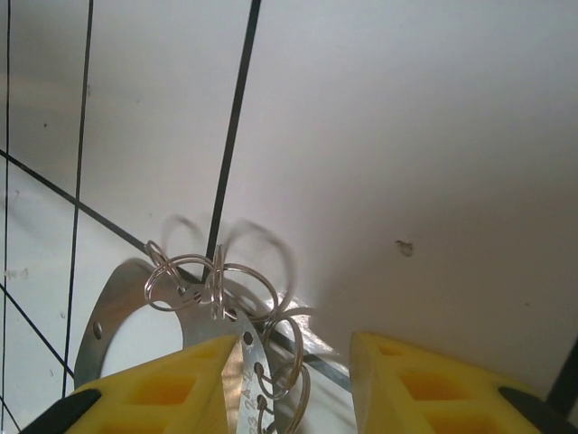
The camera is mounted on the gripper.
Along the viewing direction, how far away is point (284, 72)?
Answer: About 10.0 centimeters
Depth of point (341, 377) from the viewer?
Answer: About 9.8 centimeters
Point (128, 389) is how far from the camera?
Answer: About 6.5 centimeters
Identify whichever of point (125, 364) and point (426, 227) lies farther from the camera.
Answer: Point (125, 364)
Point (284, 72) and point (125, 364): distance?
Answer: About 14.8 centimeters
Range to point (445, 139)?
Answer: About 7.7 centimeters
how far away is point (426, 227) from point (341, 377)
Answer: About 4.8 centimeters
